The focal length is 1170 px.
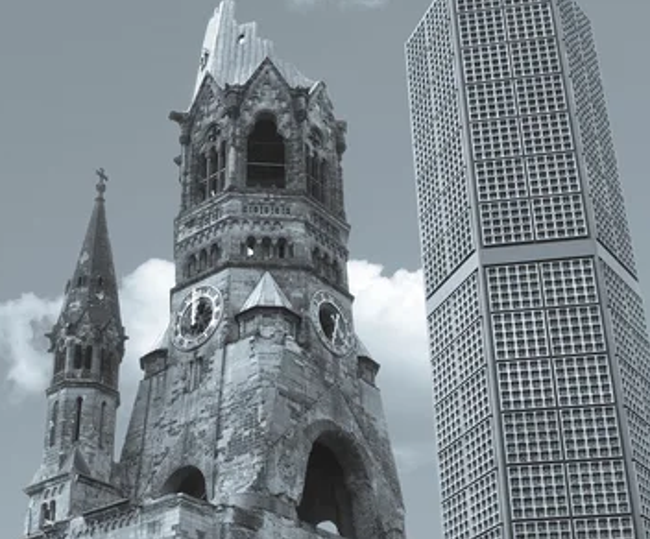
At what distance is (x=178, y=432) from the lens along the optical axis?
2163 inches

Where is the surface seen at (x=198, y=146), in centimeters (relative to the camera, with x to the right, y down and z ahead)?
(-709, -687, 6551)

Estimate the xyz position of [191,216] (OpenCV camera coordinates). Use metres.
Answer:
(-7.19, -2.82, 62.57)

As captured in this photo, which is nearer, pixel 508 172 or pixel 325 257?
pixel 508 172

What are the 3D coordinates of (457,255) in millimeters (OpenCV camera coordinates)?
(5521, -571, 49066)

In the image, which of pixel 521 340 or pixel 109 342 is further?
pixel 109 342

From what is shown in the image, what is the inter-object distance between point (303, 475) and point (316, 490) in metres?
6.92

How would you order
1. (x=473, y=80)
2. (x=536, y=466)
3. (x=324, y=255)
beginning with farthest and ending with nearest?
(x=324, y=255) → (x=473, y=80) → (x=536, y=466)

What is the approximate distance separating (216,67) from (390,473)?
25665mm

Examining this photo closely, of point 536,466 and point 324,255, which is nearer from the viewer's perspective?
point 536,466

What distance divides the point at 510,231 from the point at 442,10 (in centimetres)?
1247

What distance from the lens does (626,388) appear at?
44718 millimetres

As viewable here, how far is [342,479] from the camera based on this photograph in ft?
188

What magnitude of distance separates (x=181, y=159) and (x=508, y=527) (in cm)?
3250

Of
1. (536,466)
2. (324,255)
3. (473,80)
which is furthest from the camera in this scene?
(324,255)

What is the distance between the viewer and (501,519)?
139 feet

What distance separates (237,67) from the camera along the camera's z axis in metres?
67.2

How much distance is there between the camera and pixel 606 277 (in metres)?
46.8

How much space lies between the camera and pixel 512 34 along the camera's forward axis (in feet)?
171

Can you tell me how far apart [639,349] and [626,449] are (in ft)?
19.4

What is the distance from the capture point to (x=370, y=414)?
5857 cm

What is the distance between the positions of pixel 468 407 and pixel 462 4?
62.0 feet

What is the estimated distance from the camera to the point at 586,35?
54.9 meters
